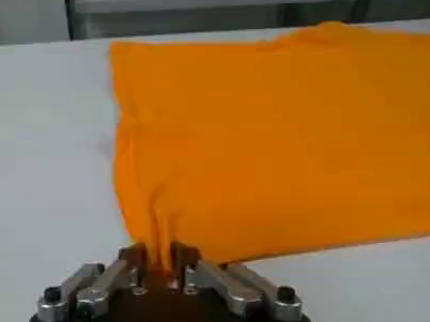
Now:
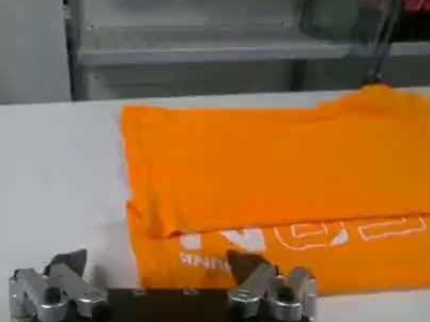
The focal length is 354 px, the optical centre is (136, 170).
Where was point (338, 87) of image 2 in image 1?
hidden
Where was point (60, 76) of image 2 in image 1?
[59, 27]
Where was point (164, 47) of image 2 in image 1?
out of view
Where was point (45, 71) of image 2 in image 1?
[44, 22]
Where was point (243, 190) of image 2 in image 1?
[197, 98]
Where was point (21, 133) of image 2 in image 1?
[29, 65]
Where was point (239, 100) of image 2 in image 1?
[211, 36]
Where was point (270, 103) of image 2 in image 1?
[236, 38]
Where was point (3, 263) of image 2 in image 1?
[23, 142]
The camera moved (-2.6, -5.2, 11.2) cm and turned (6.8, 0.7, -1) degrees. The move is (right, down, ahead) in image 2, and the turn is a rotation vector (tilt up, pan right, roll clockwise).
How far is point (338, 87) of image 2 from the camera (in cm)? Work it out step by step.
Same point in image 1: hidden, so can't triangulate
Depth ≈ 127.7 cm
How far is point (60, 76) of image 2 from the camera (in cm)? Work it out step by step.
Same point in image 1: (59, 27)
Lens distortion: small
Corrected for the turn = (59, 27) rotated by (-6.8, -0.7, 1) degrees = (60, 72)
Disparity in y = 72 − 76 = -4 px, too small to triangulate
Depth ≈ 162.4 cm
